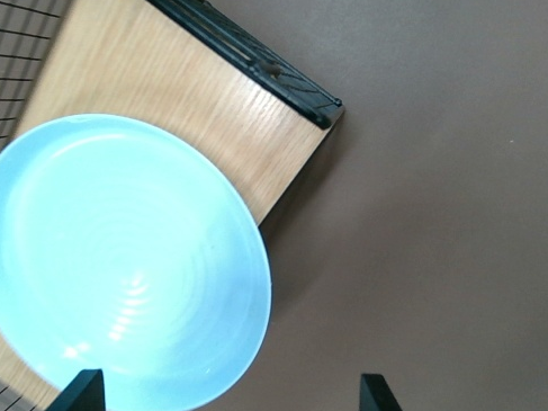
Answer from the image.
Tell which is farther away: the pale blue plate located at x=115, y=262 or the point at x=515, y=77. Tell me briefly.
The point at x=515, y=77, I'd say.
Say which is nearer to the lens: the point at x=151, y=71 or the point at x=285, y=331. Answer in a sentence.
It looks like the point at x=151, y=71 is nearer.
Estimate how far the pale blue plate located at x=115, y=262 lies from the point at x=515, y=77 in the physical scene. In metres, please. Tell me briefly.
Best guess: 0.331 m.
Is the point at x=185, y=341 set back farther from the camera than the point at x=463, y=228? (yes/no)
no
I want to know how far the point at x=524, y=109 is from the camera. In metres, please. Tell me briefly.
Somewhere near 0.355 m.
At what distance from the camera does the point at x=279, y=294 appear in metres? Tell me briefly.
Estimated at 0.434 m.
Distance between the point at x=279, y=294 and the point at x=463, y=228 please
In metres, please. Answer in a sentence.
I'd say 0.182 m.
